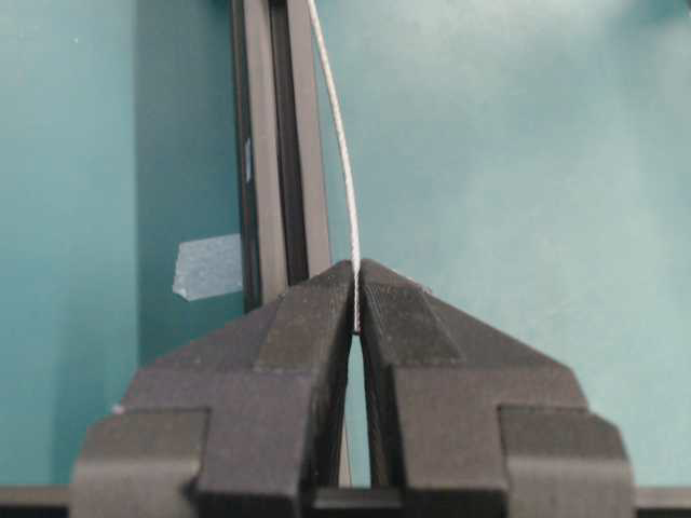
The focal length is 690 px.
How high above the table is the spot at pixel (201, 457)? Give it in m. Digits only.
0.135
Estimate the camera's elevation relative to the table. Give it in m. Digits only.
0.198
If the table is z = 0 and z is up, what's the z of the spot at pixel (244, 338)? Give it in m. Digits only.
0.116
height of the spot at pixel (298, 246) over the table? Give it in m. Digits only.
0.033
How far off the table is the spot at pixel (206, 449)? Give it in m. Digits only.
0.135
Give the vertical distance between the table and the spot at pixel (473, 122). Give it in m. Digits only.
0.000
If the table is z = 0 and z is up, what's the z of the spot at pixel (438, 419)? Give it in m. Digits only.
0.138
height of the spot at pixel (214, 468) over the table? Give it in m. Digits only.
0.136
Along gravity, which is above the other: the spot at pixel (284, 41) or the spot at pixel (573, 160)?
spot at pixel (284, 41)
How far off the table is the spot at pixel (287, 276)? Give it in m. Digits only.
0.033
